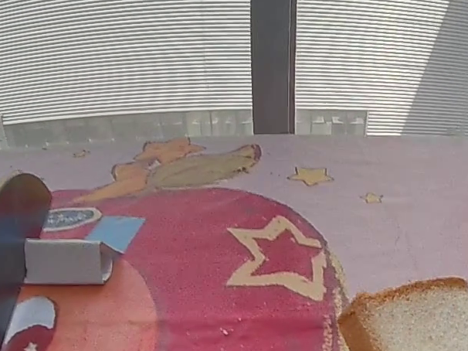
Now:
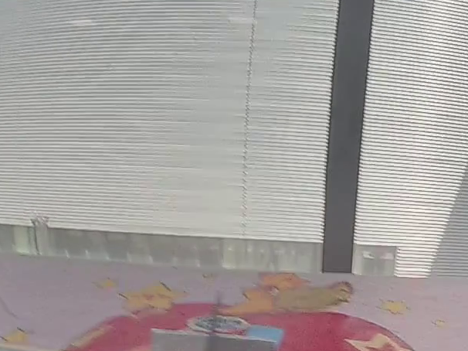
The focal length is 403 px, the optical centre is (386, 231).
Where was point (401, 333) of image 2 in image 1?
[312, 215]
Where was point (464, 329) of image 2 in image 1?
[404, 208]
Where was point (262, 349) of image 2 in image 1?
[92, 254]
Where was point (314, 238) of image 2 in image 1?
[243, 99]
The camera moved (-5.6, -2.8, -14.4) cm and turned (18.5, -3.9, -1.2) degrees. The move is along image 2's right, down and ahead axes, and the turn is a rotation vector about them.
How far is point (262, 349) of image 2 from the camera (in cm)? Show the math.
Same point in image 1: (92, 254)
Lens distortion: too large to triangulate
Estimated depth ~ 34.9 cm
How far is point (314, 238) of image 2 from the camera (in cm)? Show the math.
Same point in image 1: (243, 99)
Lens distortion: too large to triangulate
Estimated depth ~ 96.3 cm
